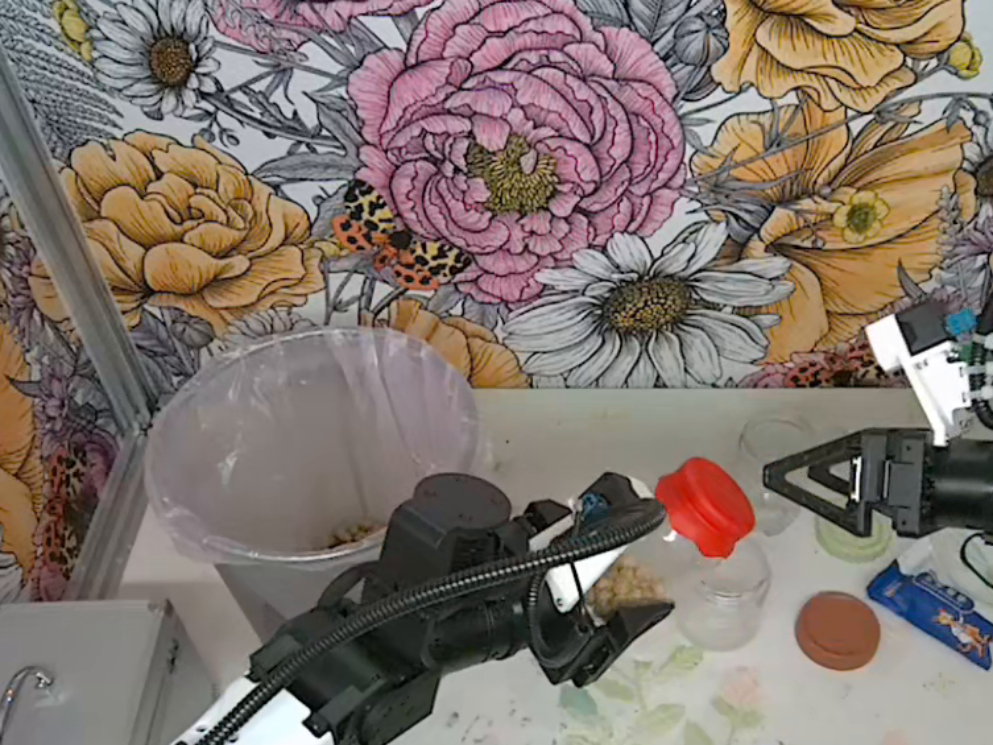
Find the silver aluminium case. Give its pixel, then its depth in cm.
(25, 683), 77.0 cm
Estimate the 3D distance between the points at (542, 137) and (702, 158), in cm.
16.4
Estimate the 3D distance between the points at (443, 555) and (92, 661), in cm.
43.4
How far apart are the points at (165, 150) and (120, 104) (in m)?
0.058
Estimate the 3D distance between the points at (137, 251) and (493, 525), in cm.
76.1
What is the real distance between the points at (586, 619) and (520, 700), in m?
0.372
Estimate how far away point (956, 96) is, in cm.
97.8
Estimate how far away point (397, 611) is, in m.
0.464
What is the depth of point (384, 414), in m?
0.928
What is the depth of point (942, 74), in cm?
96.0
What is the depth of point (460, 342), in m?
1.214
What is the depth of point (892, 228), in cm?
109.6
